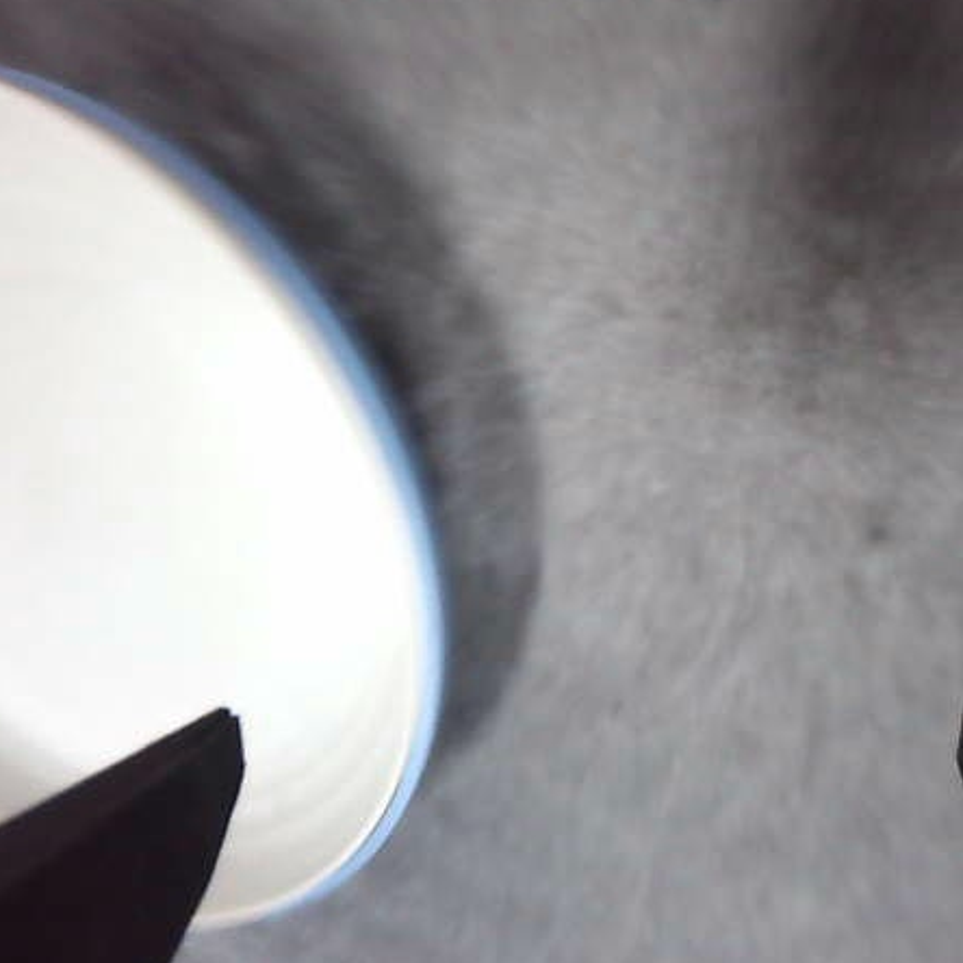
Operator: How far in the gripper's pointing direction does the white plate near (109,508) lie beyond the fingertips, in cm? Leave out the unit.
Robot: 11.5
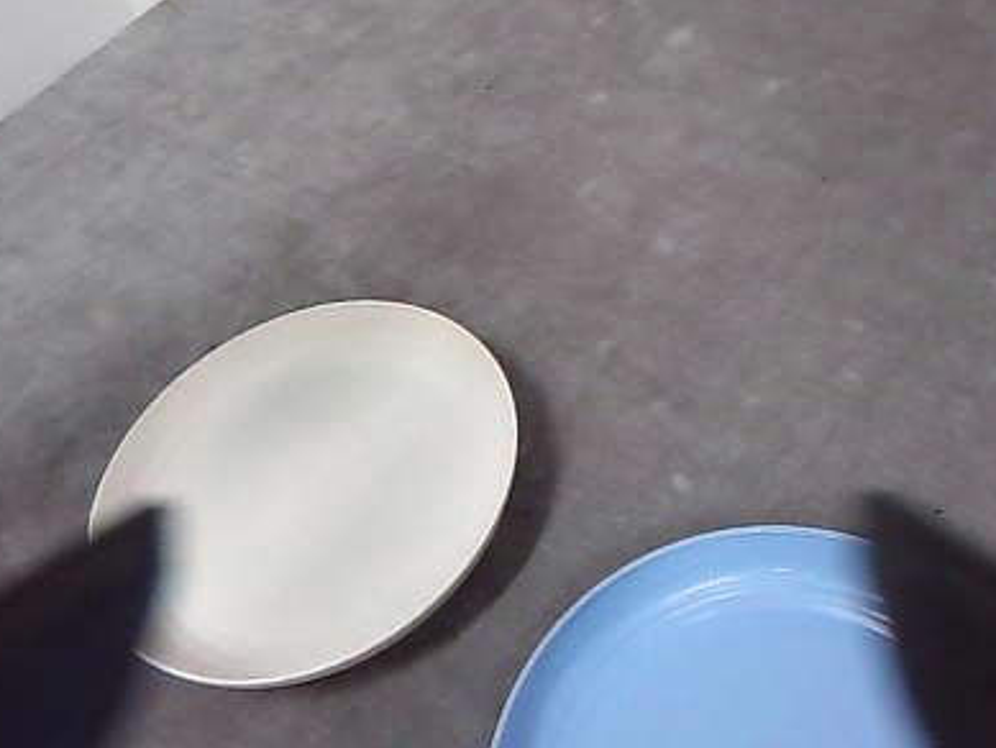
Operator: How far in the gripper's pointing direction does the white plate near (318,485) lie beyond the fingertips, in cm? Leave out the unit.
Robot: 34.3
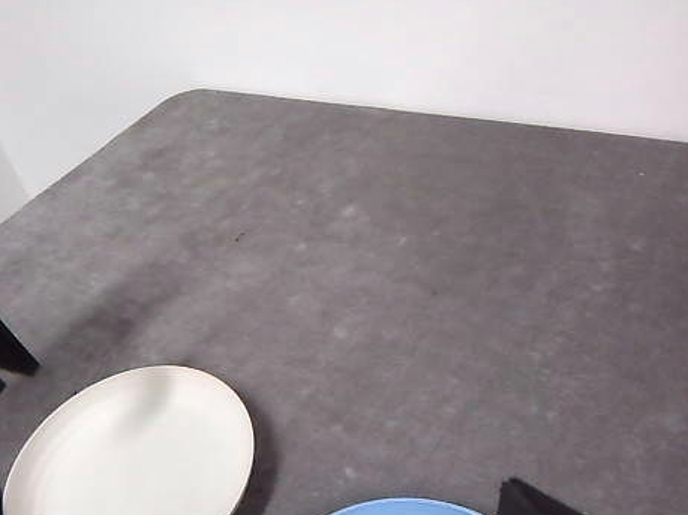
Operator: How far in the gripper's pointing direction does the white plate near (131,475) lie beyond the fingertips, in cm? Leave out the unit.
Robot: 34.9
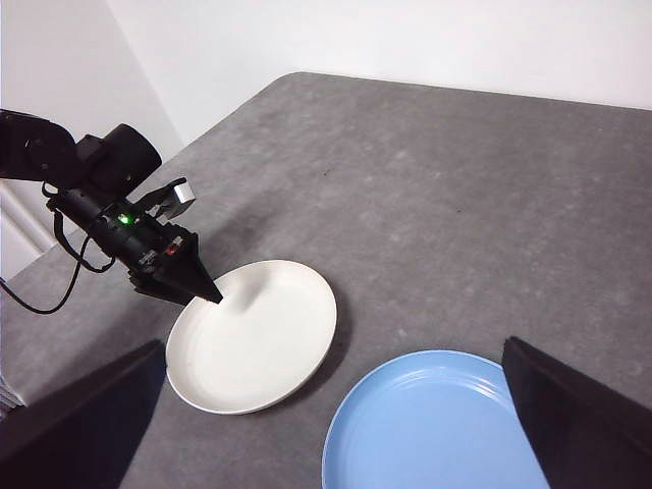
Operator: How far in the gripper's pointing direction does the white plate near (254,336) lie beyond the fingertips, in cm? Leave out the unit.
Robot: 34.5
